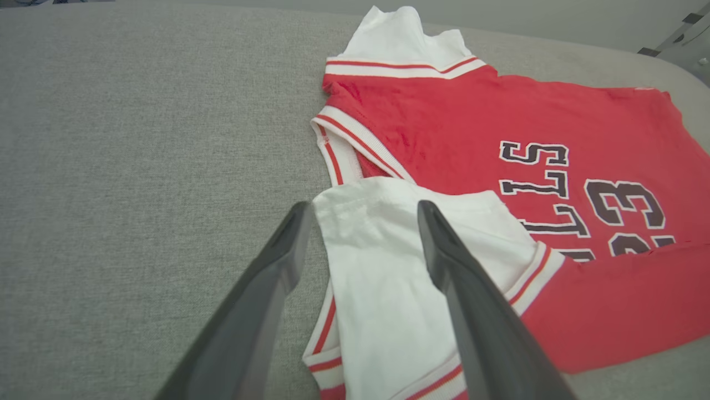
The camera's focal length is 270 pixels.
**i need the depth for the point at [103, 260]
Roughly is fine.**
Close to 142 millimeters.

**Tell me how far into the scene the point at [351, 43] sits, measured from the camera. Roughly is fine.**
260 millimeters from the camera.

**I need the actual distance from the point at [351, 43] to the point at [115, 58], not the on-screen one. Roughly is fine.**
I get 201 millimeters.

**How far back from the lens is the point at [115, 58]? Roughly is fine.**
The point at [115, 58] sits about 212 millimeters away.

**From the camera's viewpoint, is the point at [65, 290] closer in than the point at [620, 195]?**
yes

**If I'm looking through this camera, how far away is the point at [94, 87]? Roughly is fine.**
The depth is 194 millimeters.

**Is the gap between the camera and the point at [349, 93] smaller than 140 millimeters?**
no

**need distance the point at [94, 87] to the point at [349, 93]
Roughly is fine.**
It comes to 193 millimeters.

